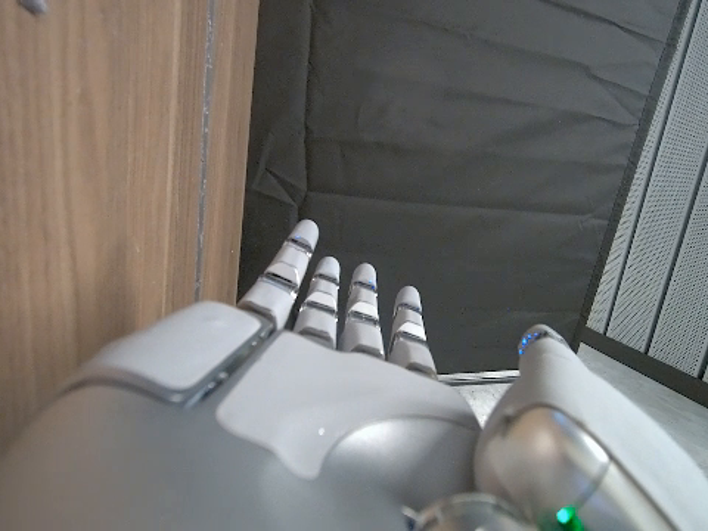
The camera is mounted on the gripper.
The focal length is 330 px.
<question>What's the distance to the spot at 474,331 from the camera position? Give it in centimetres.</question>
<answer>75.5</answer>
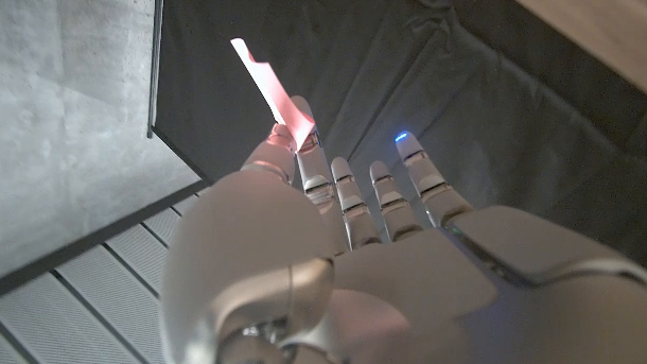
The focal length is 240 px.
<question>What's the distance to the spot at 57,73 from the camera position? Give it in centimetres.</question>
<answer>68.4</answer>
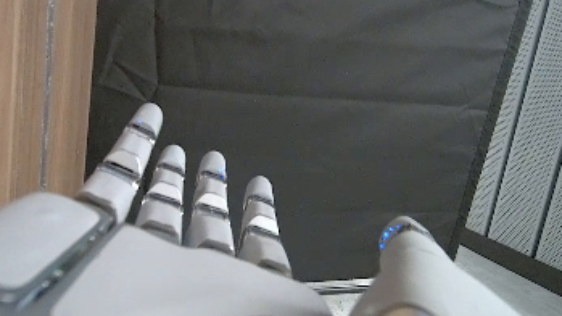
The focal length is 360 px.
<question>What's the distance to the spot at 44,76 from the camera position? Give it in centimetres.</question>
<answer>29.3</answer>
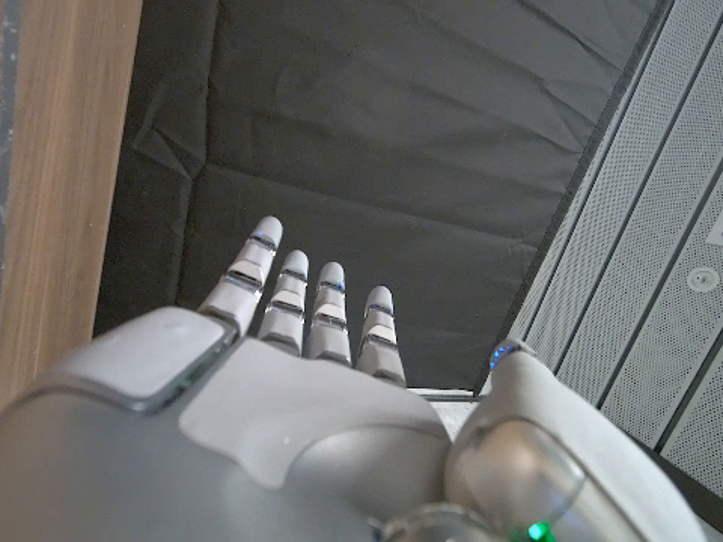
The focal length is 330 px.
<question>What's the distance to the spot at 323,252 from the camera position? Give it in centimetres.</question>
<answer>61.8</answer>
